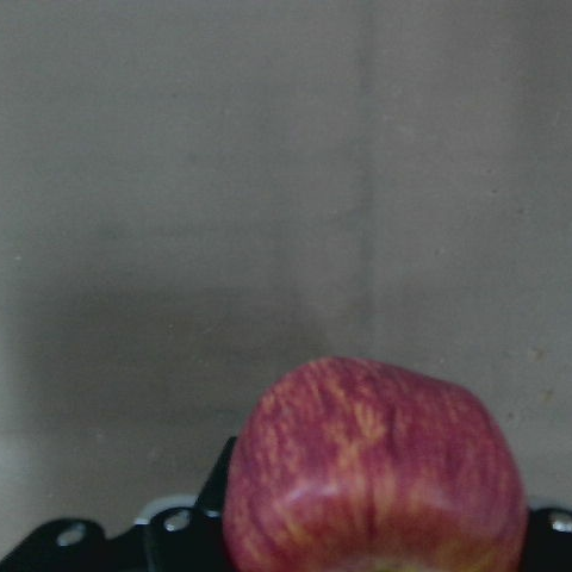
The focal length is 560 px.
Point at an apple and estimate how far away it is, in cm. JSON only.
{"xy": [370, 465], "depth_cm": 10.7}
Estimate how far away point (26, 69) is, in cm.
16.7
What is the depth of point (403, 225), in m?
0.175
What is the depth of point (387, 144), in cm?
17.0
